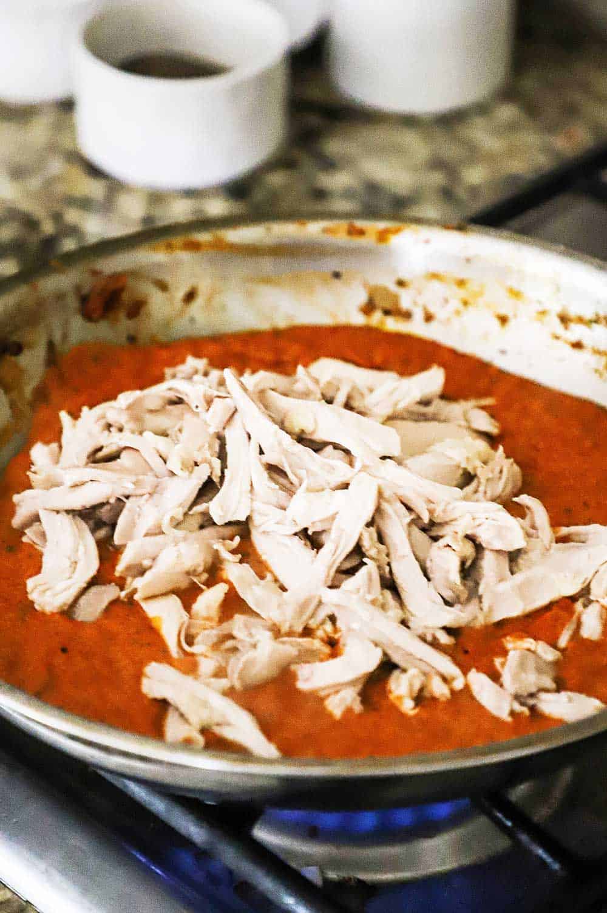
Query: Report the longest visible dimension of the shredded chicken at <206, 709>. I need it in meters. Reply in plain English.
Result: The estimate for the length of the shredded chicken at <206, 709> is 0.051 meters.
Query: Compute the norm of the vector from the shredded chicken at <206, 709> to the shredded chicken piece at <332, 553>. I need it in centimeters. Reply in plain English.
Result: The direct distance between the shredded chicken at <206, 709> and the shredded chicken piece at <332, 553> works out to 7.3 centimeters.
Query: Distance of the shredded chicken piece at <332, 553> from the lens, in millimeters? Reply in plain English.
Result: Seen from the camera, the shredded chicken piece at <332, 553> lies at a depth of 581 millimeters.
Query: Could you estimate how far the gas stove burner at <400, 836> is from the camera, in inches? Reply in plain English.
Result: The distance between the lens and the gas stove burner at <400, 836> is 22.8 inches.
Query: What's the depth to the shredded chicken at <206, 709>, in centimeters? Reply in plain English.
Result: The shredded chicken at <206, 709> sits 54.5 centimeters from the camera.
